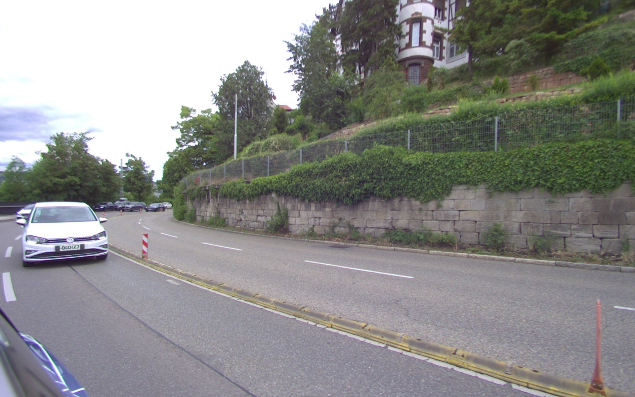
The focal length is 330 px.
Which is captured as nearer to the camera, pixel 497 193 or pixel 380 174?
pixel 497 193

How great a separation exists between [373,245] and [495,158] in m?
4.40

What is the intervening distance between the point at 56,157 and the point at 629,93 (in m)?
59.3

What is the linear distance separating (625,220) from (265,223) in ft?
42.0

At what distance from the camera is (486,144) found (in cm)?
964

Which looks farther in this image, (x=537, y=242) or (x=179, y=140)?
(x=179, y=140)

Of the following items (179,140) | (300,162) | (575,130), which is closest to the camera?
(575,130)

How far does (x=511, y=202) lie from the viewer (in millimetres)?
8649

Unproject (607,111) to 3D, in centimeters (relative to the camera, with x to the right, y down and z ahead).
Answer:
(706, -199, 790)

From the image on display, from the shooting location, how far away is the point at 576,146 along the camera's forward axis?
306 inches

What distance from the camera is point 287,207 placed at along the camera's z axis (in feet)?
48.4

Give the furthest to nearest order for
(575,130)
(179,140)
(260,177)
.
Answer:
1. (179,140)
2. (260,177)
3. (575,130)

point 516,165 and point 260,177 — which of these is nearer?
point 516,165

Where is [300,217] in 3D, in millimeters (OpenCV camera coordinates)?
(-499, 821, 14112)

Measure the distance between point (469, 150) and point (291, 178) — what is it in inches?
279

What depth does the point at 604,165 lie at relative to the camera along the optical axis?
736cm

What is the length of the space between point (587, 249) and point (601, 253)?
27 cm

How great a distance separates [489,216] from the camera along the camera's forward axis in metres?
8.94

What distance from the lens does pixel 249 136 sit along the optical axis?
1228 inches

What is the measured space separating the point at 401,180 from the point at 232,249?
19.8ft

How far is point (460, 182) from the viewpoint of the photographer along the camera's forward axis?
946cm

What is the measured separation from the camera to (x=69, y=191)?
4625 centimetres

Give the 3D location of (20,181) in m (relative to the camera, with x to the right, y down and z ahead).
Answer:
(-37.01, -2.00, 41.83)
